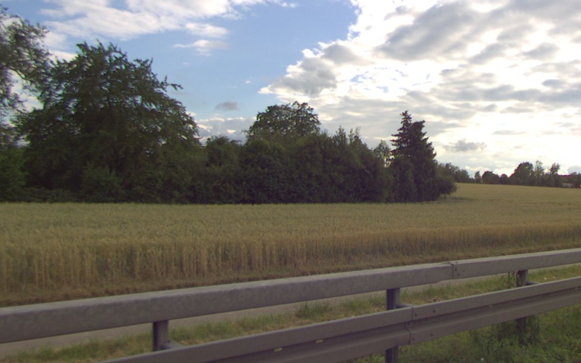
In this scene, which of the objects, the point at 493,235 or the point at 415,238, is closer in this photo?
the point at 415,238

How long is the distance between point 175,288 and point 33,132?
28.4 metres

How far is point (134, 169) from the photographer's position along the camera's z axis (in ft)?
127

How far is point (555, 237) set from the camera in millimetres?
22291

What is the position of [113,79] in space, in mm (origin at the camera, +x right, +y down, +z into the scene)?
(-11851, -6624, 37397)

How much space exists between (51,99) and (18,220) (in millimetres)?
21426

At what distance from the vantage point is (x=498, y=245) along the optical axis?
20.1m

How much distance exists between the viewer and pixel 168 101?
1513 inches

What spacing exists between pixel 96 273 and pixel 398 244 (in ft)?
32.1

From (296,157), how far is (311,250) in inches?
1077

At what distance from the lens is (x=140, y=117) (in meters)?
35.9

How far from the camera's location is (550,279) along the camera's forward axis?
559 inches

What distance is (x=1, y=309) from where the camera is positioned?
1064 cm

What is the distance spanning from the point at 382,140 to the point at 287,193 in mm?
13195

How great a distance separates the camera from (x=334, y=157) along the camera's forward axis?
4516 centimetres

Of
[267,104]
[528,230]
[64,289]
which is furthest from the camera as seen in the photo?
[267,104]

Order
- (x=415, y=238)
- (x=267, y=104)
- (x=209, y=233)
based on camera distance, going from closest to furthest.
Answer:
(x=209, y=233) < (x=415, y=238) < (x=267, y=104)

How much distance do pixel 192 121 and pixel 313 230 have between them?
25.2 meters

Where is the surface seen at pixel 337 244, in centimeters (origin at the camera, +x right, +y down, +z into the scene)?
(154, 196, 1657)

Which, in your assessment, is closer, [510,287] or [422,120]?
[510,287]

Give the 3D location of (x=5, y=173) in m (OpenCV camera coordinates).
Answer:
(-15.23, -0.36, 30.46)

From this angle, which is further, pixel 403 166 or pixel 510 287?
pixel 403 166

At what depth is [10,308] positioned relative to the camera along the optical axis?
10.7 m
